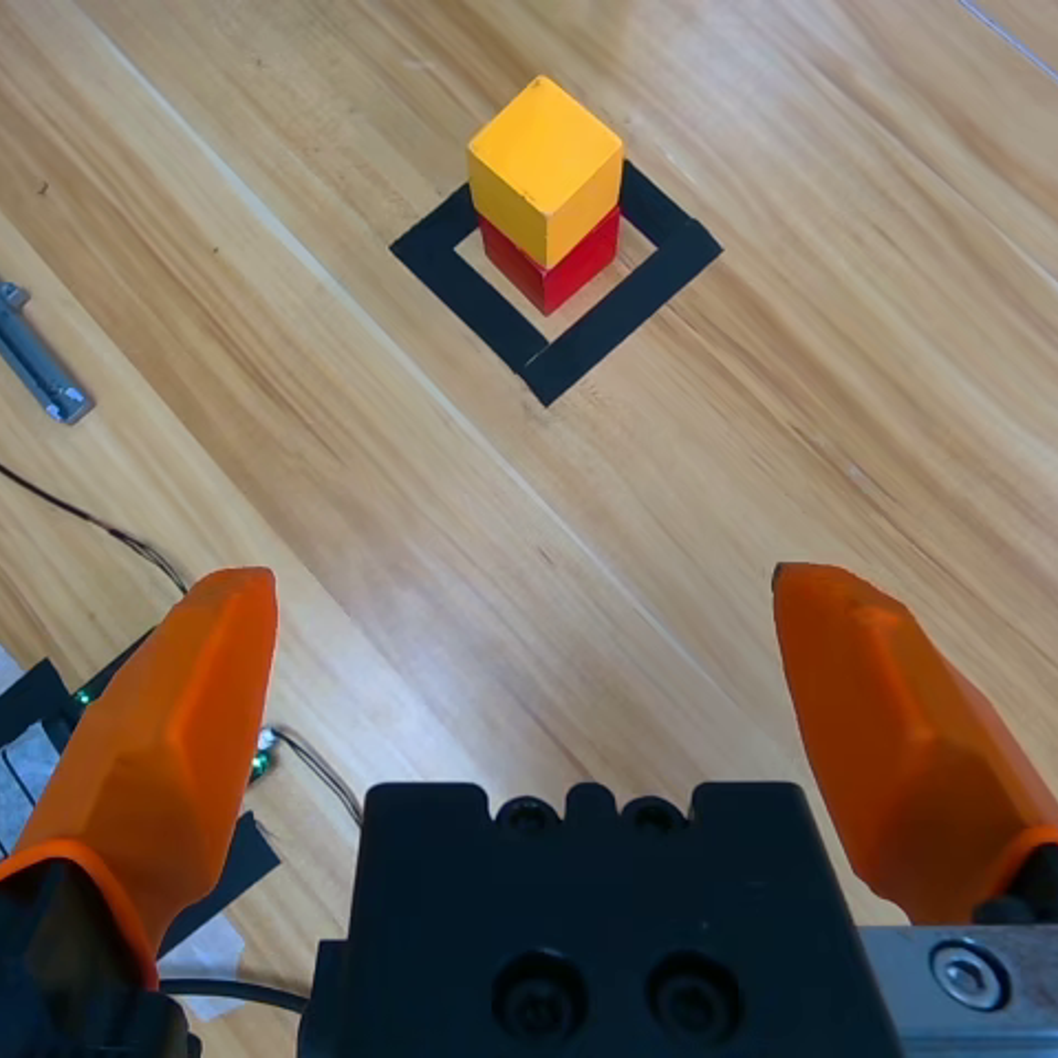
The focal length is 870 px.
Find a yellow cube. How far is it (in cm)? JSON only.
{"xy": [547, 164], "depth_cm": 29.5}
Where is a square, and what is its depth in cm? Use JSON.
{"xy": [547, 364], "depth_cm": 36.6}
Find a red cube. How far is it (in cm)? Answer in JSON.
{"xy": [547, 287], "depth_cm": 34.5}
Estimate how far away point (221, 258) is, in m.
0.386
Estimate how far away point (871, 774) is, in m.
0.111
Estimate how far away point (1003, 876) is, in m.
0.091
